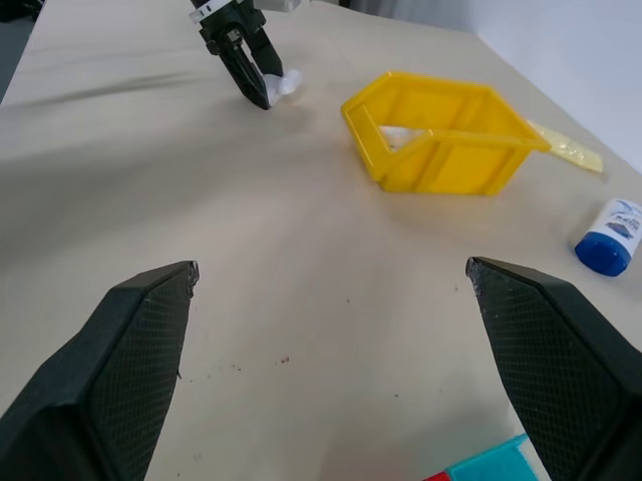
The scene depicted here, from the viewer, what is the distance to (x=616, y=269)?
40.0 cm

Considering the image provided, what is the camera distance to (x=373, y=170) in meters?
0.39

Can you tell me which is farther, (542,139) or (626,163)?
(626,163)

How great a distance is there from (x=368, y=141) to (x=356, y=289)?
16.4 cm

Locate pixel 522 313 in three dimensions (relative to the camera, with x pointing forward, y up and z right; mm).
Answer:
(79, -15, 41)

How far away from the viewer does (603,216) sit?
446mm

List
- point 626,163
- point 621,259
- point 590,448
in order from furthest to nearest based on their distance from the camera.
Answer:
point 626,163, point 621,259, point 590,448

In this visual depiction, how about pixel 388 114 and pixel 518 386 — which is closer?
pixel 518 386

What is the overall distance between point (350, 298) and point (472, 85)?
317 millimetres

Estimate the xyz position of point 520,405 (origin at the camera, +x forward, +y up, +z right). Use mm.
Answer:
(79, -33, 41)

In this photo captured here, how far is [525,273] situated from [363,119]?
0.36m

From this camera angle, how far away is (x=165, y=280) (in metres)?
0.08

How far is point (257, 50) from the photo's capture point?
1.442 ft

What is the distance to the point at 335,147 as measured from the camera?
0.46 metres

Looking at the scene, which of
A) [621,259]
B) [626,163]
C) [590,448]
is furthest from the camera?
[626,163]

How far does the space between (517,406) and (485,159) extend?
1.197 ft

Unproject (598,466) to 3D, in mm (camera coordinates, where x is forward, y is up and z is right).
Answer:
(60, -35, 43)

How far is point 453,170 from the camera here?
403mm

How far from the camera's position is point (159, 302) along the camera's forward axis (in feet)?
0.26

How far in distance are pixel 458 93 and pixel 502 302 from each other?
1.441 feet

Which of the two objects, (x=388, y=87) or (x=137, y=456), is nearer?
(x=137, y=456)

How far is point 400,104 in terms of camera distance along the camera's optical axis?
1.482ft

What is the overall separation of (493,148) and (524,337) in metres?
0.36
